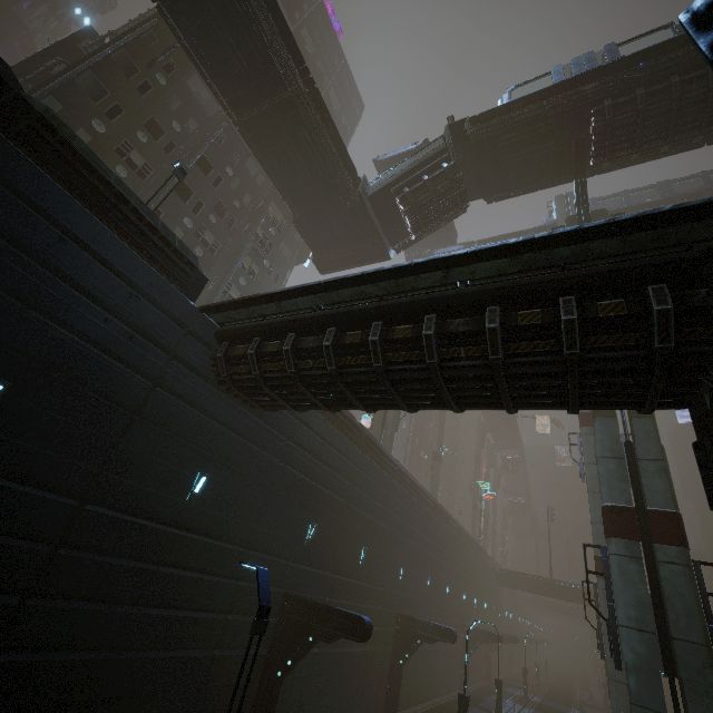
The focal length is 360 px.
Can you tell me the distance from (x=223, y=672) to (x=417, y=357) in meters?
11.7

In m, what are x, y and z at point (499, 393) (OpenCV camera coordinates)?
(3.33, 0.87, 8.30)

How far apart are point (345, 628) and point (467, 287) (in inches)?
470

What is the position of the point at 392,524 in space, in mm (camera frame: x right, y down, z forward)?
(2298, 10641, 22625)

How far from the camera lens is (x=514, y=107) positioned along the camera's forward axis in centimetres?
2014

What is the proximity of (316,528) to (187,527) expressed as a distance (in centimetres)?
648

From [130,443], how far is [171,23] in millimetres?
20684

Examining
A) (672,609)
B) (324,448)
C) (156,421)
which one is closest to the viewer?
(156,421)

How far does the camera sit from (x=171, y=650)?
9.99 m

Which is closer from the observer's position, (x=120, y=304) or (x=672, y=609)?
(x=120, y=304)

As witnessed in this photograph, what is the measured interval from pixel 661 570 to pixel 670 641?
1.85 m

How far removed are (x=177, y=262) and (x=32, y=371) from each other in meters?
5.02

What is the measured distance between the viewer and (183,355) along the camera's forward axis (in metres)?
10.8

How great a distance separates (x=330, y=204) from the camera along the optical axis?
935 inches

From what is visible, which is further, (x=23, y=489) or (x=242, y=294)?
(x=242, y=294)

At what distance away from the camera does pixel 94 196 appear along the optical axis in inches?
368

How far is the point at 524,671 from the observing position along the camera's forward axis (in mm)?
37531

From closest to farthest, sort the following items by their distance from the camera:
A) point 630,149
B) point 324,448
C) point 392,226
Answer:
point 324,448 → point 630,149 → point 392,226

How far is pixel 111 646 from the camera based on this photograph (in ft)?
28.2

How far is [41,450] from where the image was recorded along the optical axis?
7.84 metres

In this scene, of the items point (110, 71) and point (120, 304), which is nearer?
point (120, 304)

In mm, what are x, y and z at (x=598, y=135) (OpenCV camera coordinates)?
(12702, -11592, 18688)

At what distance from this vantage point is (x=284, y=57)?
58.2 ft
